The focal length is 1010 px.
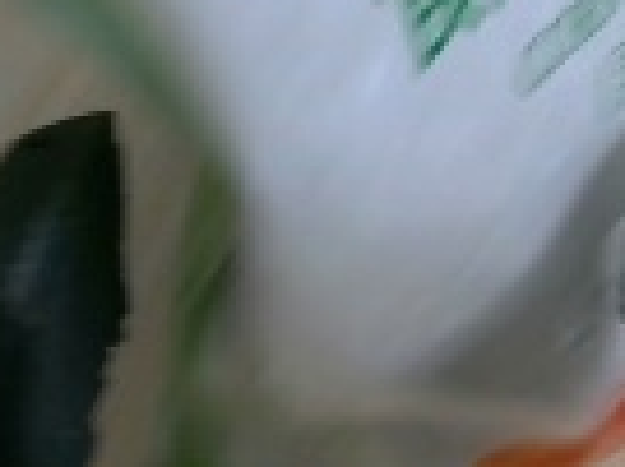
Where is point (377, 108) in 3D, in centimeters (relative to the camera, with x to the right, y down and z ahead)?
(0.6, -1.2, 9.2)

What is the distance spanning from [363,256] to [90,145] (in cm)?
2.8

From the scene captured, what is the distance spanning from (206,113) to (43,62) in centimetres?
11.6

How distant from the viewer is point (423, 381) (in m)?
0.112

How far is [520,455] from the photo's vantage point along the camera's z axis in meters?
0.125

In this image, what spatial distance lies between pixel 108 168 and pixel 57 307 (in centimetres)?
2.0

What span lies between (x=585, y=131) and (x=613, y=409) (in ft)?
0.164

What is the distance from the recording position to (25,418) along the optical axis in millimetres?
71

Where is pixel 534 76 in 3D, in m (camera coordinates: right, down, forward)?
(0.022, -0.016, 0.101)

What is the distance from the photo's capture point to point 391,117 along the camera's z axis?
0.307ft

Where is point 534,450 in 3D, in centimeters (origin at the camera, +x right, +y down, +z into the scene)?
(2.7, 2.6, 12.6)

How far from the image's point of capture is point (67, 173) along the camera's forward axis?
85mm

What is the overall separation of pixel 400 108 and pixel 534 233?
0.082 feet

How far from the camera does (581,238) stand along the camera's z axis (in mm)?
95

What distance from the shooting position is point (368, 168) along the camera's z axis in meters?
0.095

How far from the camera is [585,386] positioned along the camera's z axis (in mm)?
126

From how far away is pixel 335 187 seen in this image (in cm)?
9.3
